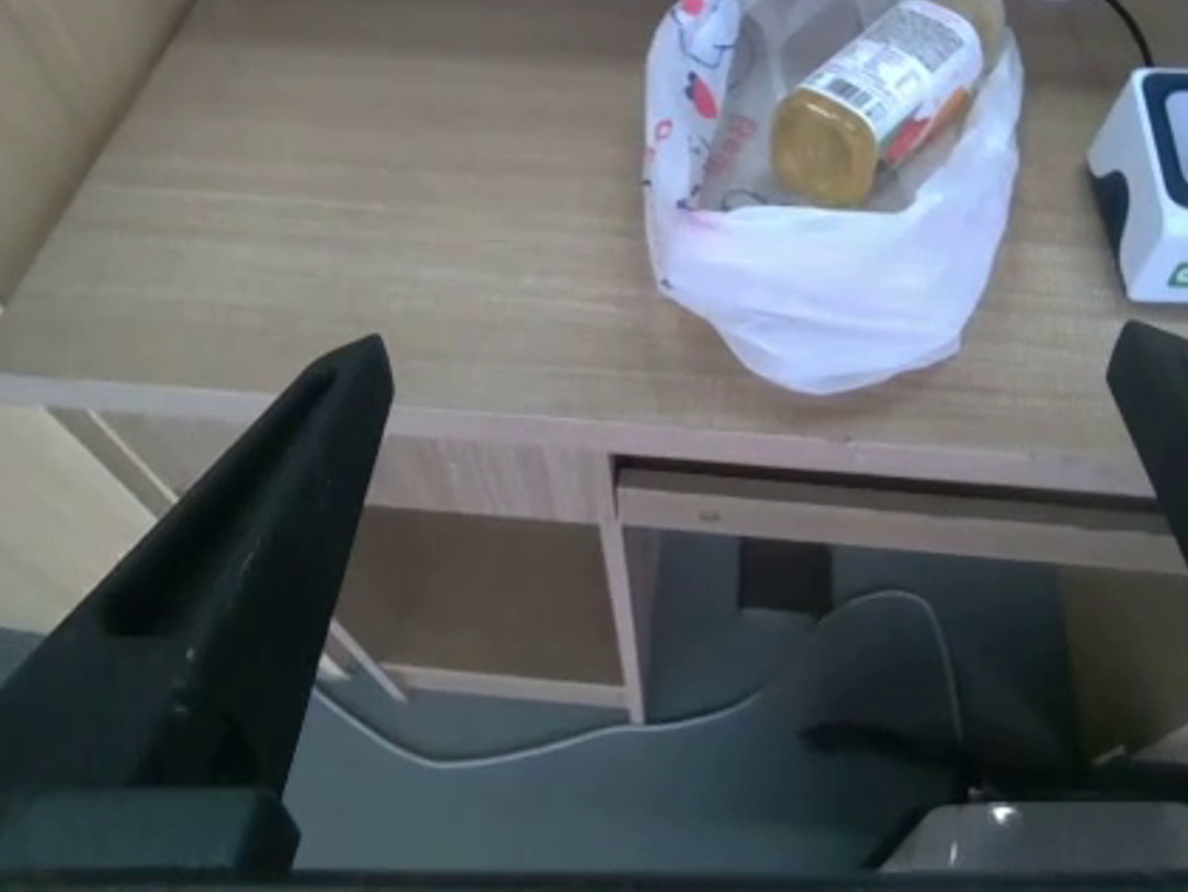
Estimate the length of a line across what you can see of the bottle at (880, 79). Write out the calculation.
True size ~ 6.6 cm
Opposite edges: (850, 44), (927, 134)
Size in the image = sqrt((927 - 850)**2 + (134 - 44)**2) = 118 px
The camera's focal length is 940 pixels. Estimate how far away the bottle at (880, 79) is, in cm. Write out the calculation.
Depth = focal length * true size / size in the image = 940 * 6.6 / 118 = 52.6 cm
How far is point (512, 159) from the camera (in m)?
0.553
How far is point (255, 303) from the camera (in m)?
0.492
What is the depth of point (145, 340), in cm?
47.8
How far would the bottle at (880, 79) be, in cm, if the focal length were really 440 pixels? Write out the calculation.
Depth = focal length * true size / size in the image = 440 * 6.6 / 118 = 24.6 cm
